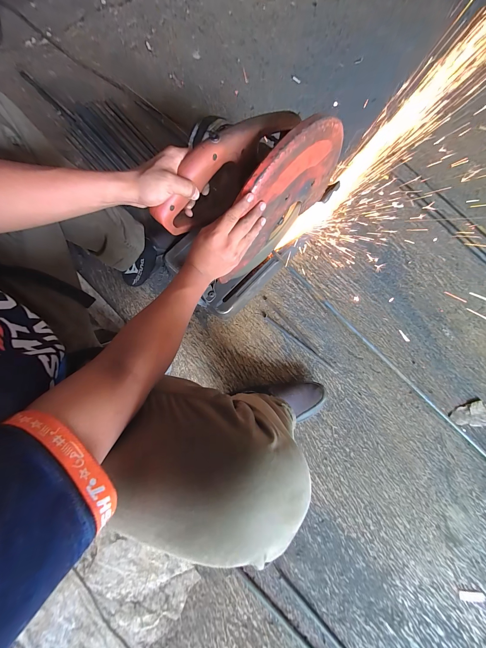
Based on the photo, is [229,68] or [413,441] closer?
[413,441]

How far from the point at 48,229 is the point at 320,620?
1.022m

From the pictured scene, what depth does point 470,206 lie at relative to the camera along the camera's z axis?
2.604 ft

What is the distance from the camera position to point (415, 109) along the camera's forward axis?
760mm

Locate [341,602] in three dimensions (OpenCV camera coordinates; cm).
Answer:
(23.8, 67.2, 58.4)

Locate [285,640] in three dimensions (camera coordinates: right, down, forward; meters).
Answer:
(0.099, 0.740, 0.564)

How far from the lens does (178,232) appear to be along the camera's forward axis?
414mm

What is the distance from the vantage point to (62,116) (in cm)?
85.3

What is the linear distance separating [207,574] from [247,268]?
77.6 cm

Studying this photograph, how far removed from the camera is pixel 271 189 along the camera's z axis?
38.4cm

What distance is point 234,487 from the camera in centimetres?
18.5

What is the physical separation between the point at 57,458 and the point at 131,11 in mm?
1579

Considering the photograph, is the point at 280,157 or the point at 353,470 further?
the point at 353,470

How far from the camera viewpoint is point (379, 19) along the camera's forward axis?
0.956 metres

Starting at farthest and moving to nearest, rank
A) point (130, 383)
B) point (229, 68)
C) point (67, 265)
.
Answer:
point (229, 68) > point (67, 265) > point (130, 383)

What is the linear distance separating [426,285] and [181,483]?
868mm

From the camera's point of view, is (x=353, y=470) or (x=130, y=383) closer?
(x=130, y=383)

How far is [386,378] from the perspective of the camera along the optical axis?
690 mm

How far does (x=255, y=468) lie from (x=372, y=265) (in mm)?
751

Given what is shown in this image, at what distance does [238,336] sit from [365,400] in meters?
0.401

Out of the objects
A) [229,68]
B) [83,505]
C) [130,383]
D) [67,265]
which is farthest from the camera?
[229,68]

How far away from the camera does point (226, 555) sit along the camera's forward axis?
0.180 metres

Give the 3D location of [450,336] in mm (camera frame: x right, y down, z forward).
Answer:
(617, 37, 716)
